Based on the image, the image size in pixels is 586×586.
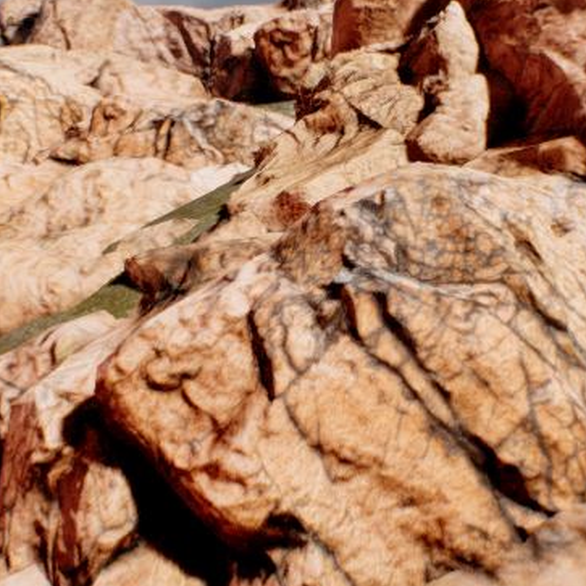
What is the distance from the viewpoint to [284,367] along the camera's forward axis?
5524mm

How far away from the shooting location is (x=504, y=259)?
5956 millimetres

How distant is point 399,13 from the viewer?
45.9 feet

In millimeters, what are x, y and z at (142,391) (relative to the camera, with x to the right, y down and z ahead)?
(-1600, 1010, 5854)

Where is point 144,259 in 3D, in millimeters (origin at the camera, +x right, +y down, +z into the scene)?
(-2748, -696, 9790)

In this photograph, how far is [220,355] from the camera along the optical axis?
5806mm

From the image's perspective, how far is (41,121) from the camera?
41935mm

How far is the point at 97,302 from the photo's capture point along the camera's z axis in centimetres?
1000

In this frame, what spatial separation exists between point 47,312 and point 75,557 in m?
5.42

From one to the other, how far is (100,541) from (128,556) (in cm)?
35

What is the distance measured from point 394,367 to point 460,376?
0.70 metres

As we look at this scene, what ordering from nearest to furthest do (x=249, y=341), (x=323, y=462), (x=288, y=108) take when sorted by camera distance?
1. (x=323, y=462)
2. (x=249, y=341)
3. (x=288, y=108)

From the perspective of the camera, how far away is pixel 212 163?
28489mm

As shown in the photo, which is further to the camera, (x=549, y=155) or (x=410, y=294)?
(x=549, y=155)

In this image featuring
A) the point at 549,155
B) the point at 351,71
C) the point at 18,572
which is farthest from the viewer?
the point at 351,71

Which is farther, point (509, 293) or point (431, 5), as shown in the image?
point (431, 5)

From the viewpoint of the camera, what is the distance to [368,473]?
5.43m

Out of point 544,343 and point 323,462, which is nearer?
point 323,462

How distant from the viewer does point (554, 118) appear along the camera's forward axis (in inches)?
373

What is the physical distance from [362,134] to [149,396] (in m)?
8.04

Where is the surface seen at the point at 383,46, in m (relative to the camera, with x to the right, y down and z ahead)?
(2.63, -7.19, 14.03)

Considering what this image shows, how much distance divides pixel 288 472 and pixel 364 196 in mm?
3379

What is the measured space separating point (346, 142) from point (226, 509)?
862 cm
